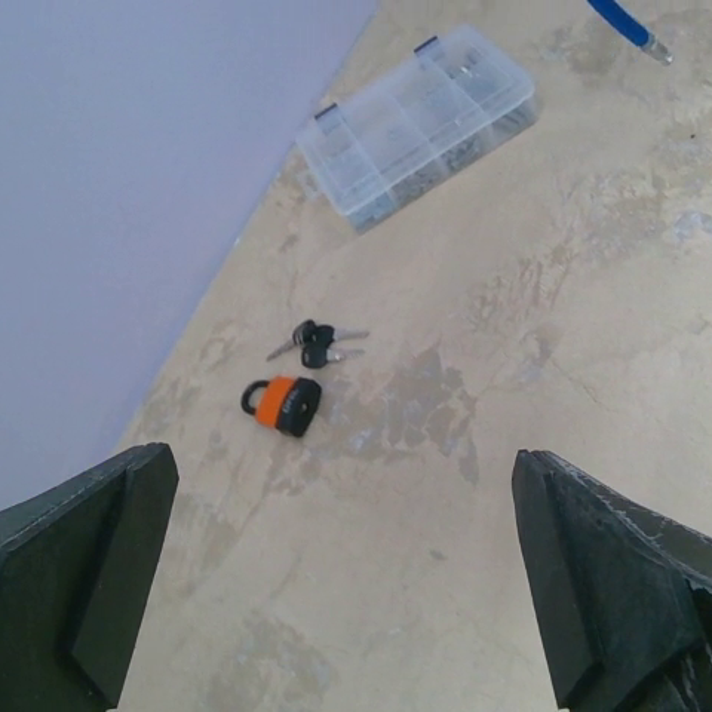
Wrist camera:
**Question:** Along the gripper's pointing direction, how far is the fingertip plane from the keys located at (319, 341)? (in millimeters)
**Answer:** 290 millimeters.

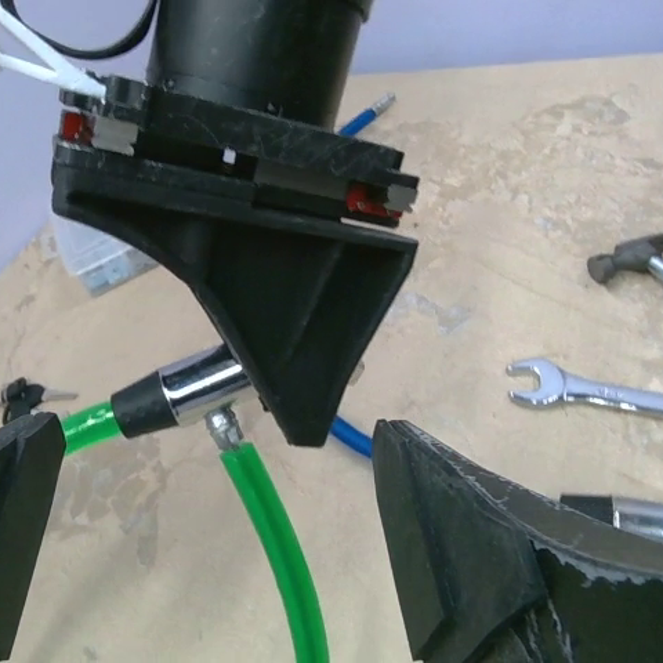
**Question:** Along the gripper's pointing direction, how far is the fingertip plane from the cylinder located at (196, 391)? (in millimeters)
**Answer:** 36 millimeters.

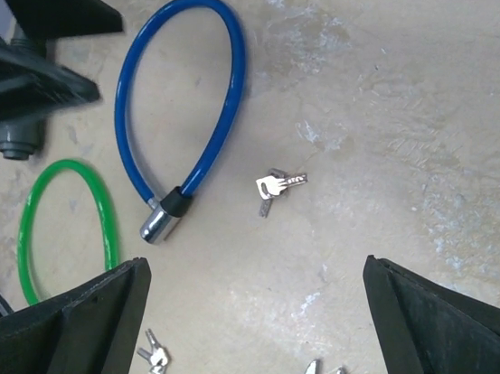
**Question:** Along the gripper's pointing direction, how far is the fingertip plane from the keys located at (158, 357)? (in millimeters)
**Answer:** 54 millimeters.

